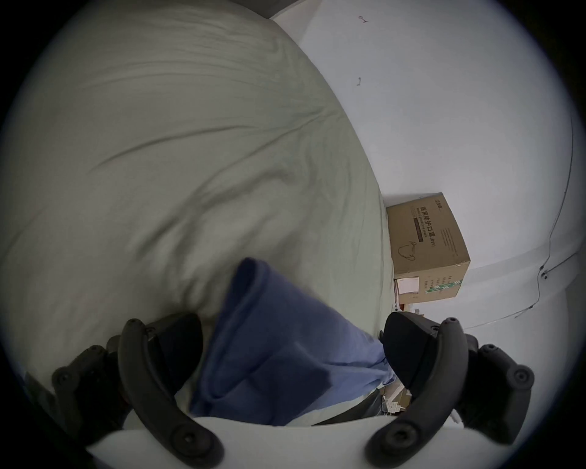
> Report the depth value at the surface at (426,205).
~101.4 centimetres
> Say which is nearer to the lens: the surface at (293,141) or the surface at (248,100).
the surface at (248,100)
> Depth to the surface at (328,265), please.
~20.6 centimetres
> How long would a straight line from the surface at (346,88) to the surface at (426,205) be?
~94.8 centimetres
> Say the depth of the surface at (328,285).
~19.7 centimetres
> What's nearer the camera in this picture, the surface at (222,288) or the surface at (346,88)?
the surface at (222,288)
